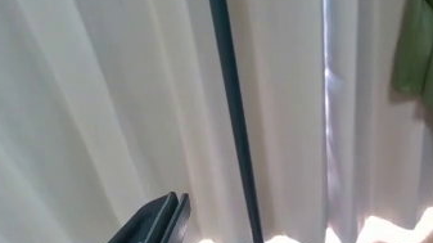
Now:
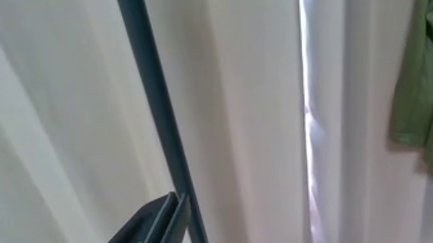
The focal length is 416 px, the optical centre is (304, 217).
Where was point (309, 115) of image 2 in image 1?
[327, 70]
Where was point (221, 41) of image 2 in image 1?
[255, 9]
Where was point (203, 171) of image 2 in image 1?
hidden
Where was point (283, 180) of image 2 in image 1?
[304, 130]
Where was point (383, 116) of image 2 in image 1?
[387, 70]
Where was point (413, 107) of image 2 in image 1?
[412, 59]
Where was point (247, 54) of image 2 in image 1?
[277, 19]
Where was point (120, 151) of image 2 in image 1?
[166, 108]
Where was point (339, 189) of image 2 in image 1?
[352, 136]
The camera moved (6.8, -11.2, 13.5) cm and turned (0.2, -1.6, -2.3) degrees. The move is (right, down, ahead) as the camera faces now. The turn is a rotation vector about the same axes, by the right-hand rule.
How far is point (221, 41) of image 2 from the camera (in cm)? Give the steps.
Match in image 1: (255, 9)
Lens distortion: small
Without the rotation = (255, 9) rotated by (-0.2, 1.6, 2.3) degrees = (275, 10)
Parallax in x = 275 - 221 = 54 px
Pixels from centre = 275 - 304 = -29 px
Depth = (focal length × move right - pixels from centre × move ahead) / parallax = (416 × 6.8 - (-29) × 13.5) / 54 = (2828.8 - (-391.5)) / 54 = 3220.3 / 54 = 59.6 cm
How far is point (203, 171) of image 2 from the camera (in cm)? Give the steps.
Match in image 1: hidden, so can't triangulate
Depth by eye ≈ 72.3 cm
